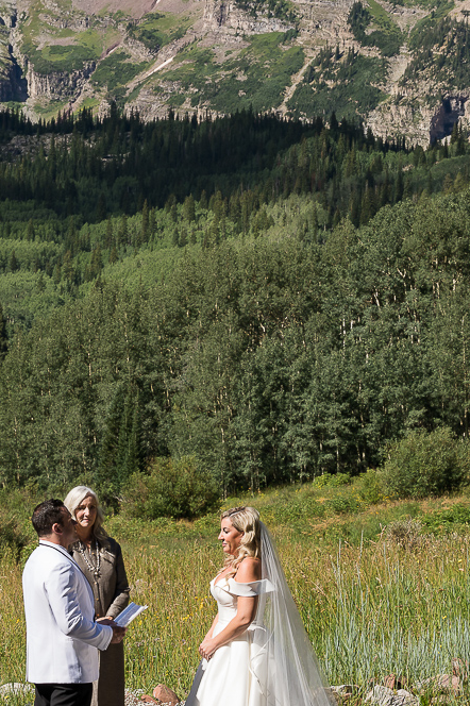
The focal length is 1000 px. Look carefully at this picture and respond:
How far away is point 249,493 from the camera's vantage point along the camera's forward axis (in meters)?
64.7

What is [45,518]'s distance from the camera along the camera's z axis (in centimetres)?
818

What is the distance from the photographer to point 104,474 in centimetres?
7408

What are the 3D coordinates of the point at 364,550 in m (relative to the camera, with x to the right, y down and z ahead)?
(3.02, 4.54, 24.13)

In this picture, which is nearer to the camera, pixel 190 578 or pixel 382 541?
pixel 190 578

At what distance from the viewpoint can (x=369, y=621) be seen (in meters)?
13.7

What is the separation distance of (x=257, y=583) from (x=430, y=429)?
55884 mm

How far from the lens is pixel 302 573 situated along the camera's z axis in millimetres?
18595

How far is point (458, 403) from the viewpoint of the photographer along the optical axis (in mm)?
62655

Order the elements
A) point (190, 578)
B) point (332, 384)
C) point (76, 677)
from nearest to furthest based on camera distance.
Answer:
point (76, 677) → point (190, 578) → point (332, 384)

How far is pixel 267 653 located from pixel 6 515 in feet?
88.6

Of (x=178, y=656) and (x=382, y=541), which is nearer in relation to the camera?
(x=178, y=656)

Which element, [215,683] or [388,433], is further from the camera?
[388,433]

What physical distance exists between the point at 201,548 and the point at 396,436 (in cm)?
3164

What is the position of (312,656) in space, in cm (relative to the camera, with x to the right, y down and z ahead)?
(67, 260, 909)

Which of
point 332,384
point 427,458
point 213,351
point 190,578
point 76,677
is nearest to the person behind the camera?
point 76,677

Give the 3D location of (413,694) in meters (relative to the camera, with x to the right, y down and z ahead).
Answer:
(1.96, 3.71, 11.56)

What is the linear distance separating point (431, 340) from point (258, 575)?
5993 centimetres

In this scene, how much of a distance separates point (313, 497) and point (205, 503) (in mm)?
6549

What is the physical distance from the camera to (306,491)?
55.4 meters

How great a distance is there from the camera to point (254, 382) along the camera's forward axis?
67.4 m

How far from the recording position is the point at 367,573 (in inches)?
669

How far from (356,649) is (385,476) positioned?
3251cm
